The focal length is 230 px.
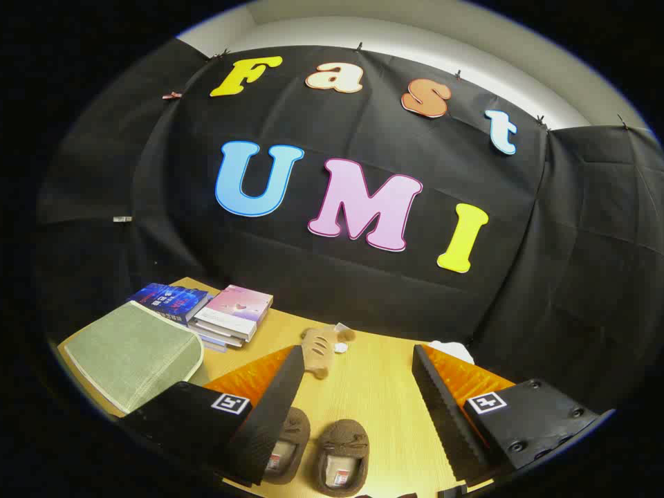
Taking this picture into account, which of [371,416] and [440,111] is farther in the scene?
[440,111]

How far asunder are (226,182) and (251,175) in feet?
0.367

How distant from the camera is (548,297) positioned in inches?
23.74

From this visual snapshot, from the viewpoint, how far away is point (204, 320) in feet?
1.607

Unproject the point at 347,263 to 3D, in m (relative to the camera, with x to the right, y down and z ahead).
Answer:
(0.056, 0.062, 0.820)

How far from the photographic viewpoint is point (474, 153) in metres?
0.706

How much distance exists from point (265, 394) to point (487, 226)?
3.151ft

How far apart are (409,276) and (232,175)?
818mm

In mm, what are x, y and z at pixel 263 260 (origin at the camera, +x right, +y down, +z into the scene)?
(-263, 48, 844)

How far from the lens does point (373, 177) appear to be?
0.757m

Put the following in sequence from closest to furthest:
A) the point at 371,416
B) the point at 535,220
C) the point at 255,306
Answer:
the point at 371,416 → the point at 255,306 → the point at 535,220

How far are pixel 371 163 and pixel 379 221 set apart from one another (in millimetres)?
244

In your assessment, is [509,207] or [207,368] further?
[509,207]

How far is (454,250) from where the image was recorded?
0.785 meters

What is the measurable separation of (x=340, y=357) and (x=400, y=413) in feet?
0.860

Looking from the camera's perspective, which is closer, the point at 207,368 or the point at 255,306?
the point at 207,368

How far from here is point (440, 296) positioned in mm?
819

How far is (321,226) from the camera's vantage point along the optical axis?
0.802 meters

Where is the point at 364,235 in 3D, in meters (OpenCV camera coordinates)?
(0.116, -0.055, 0.798)

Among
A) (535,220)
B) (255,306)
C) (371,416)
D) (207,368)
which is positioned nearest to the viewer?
(371,416)

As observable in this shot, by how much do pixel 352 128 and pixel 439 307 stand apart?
0.877 metres

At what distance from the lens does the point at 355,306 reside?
84.8cm

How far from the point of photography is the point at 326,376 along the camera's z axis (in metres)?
0.491
